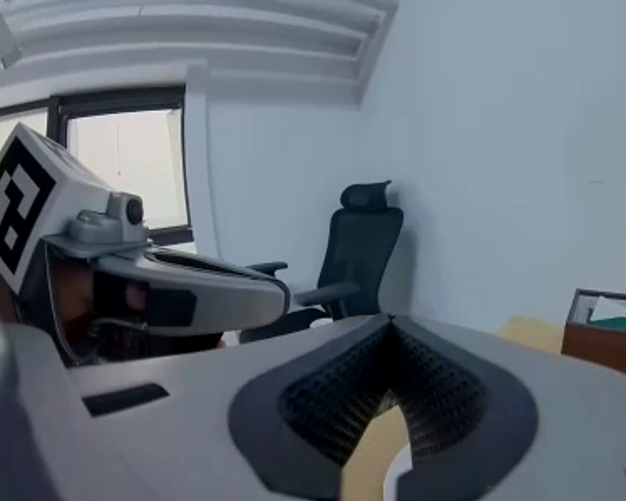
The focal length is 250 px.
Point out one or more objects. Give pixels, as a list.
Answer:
- plate (402,463)

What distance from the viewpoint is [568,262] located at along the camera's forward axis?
20.12 inches

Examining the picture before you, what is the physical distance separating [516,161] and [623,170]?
0.340 metres

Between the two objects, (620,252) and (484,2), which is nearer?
(620,252)

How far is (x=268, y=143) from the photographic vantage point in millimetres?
1391

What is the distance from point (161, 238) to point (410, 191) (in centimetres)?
150.4

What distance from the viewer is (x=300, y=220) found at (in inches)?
59.92

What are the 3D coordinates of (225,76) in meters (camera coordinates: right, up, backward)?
(-0.552, 0.926, -1.236)

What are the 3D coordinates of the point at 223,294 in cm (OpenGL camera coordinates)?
(-5.1, -2.5, -15.0)

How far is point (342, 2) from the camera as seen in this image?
0.939 metres

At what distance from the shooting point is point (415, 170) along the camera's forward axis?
1.088 meters

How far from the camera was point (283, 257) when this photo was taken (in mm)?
1536

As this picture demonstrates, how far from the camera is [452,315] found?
109.3 centimetres

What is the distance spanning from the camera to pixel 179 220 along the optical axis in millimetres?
1606

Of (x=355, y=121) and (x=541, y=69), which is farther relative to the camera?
(x=355, y=121)

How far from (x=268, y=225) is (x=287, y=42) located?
3.669 ft

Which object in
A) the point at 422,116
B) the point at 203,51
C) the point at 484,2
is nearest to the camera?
the point at 484,2

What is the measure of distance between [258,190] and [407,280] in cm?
98.5
